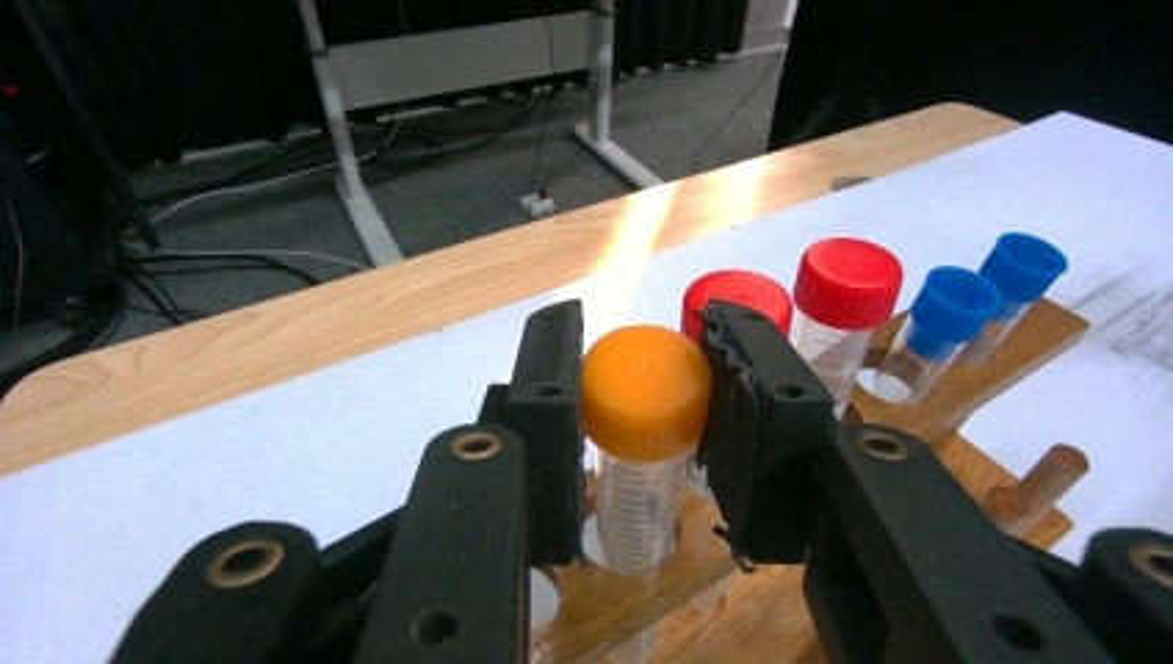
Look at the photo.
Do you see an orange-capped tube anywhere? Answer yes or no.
yes
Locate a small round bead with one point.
No small round bead in view, so I can't say.
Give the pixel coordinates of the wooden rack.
(955,416)
